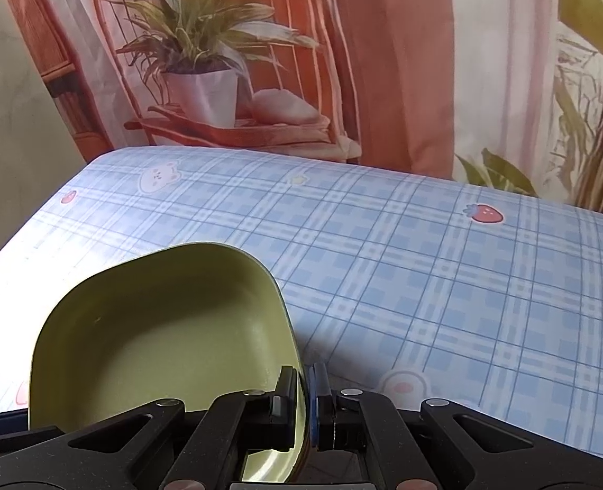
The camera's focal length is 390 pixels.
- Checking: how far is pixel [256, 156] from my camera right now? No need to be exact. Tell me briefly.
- Approximately 0.42 meters.
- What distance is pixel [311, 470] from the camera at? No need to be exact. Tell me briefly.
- Around 0.18 meters.
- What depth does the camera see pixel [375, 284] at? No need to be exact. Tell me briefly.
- Roughly 0.26 meters.
